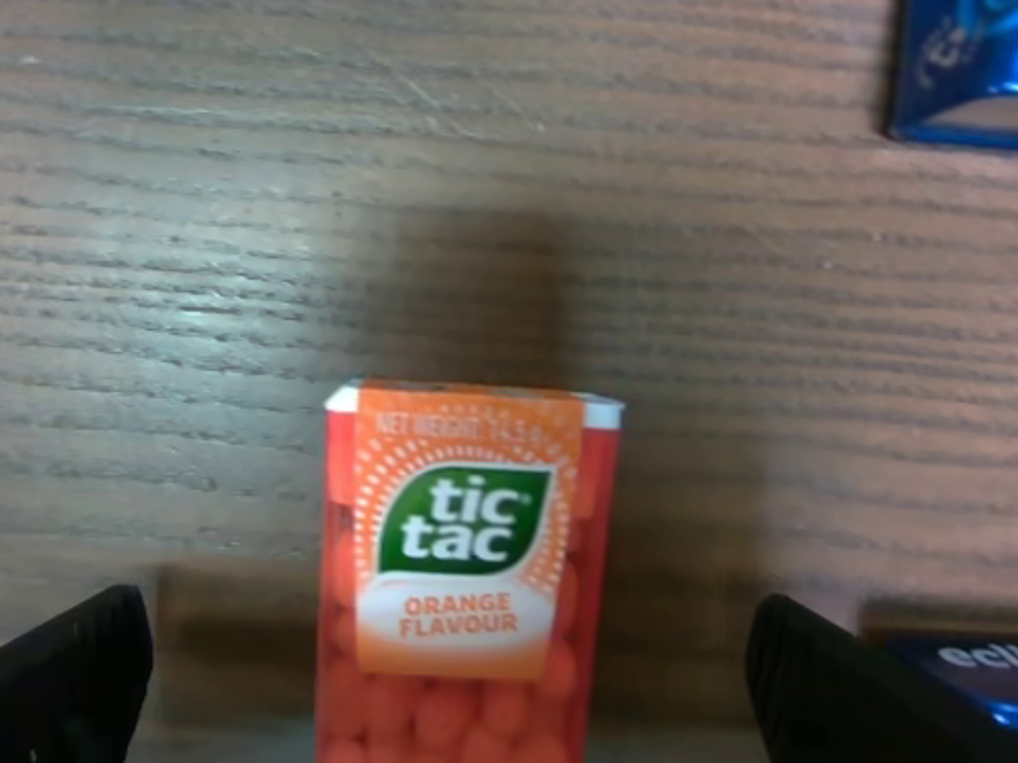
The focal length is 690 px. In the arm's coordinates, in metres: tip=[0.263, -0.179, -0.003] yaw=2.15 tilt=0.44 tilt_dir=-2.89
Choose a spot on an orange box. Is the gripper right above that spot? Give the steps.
Orange box: at (461, 573)
Spot straight below the gripper: (437, 637)
Offset right in the picture ~ 0.000 m
Offset up in the picture ~ 0.015 m
Picture right, in the arm's axes = (cos(yaw), sin(yaw)) = (cos(2.15), sin(2.15)) = (-0.547, 0.837)
Picture up, in the arm's axes = (-sin(yaw), cos(yaw)) = (-0.837, -0.547)
Move = offset right * picture right + offset up * picture up = 0.000 * (-0.547, 0.837) + 0.015 * (-0.837, -0.547) = (-0.013, -0.008) m
Goal = tip + move = (0.263, -0.179) + (-0.013, -0.008) = (0.250, -0.187) m
Length of the move = sqrt((-0.013)**2 + (-0.008)**2) = 0.015 m
Lined up (within 0.02 m)? 0.015 < 0.02, so yes
